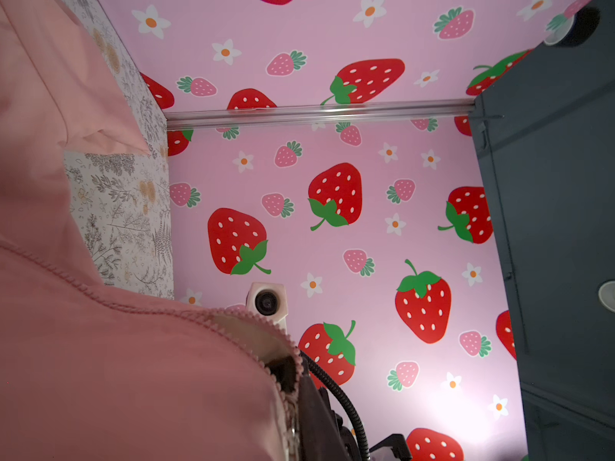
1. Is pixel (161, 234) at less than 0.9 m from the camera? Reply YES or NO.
YES
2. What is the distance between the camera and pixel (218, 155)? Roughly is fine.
0.74 m
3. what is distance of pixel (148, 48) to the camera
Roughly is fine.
0.51 m
